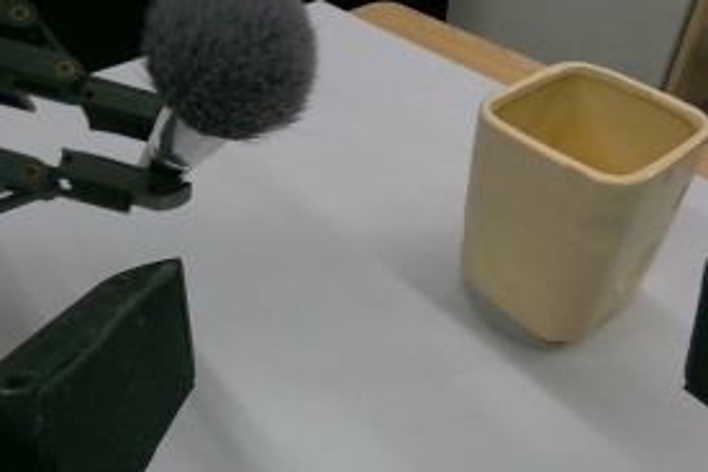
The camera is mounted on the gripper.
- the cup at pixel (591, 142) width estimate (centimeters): 9.9
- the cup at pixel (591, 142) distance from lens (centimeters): 29.2
